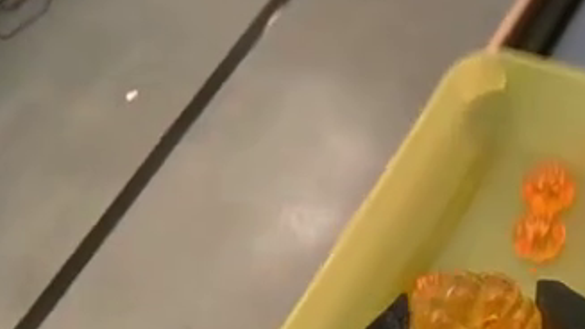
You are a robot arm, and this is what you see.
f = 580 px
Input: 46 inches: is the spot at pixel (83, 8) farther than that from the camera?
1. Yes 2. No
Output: 1. Yes
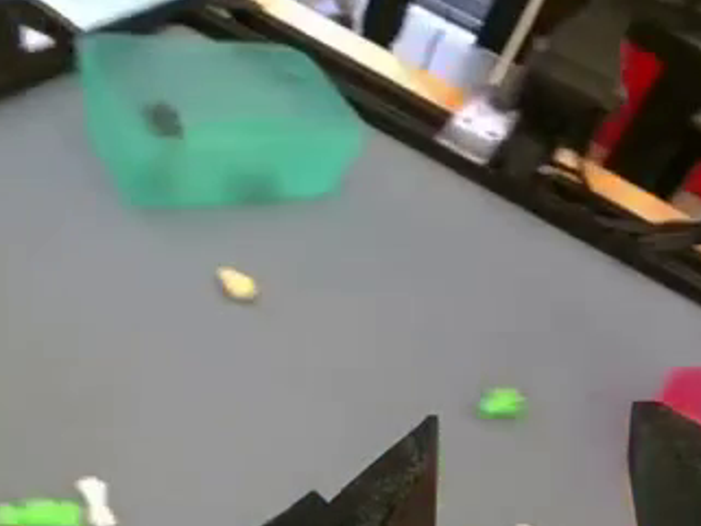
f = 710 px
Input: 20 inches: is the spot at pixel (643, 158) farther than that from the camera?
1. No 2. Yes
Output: 2. Yes
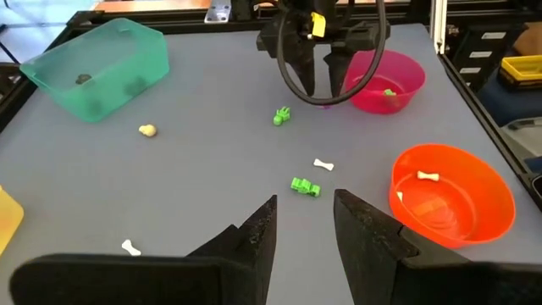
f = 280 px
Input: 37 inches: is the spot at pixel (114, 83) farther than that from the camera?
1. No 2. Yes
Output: 1. No
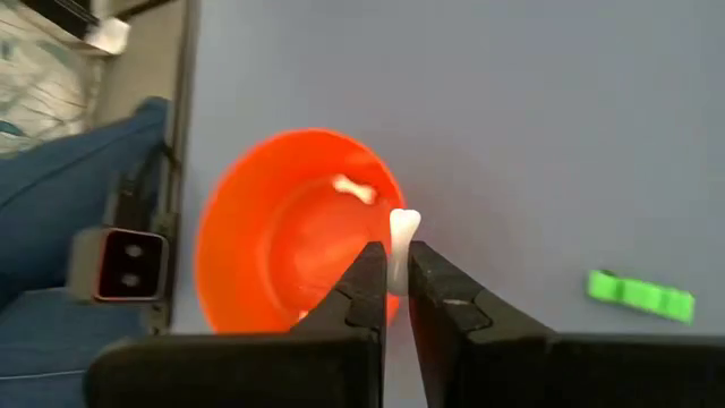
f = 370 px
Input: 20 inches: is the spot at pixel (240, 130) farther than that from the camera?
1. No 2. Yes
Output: 1. No
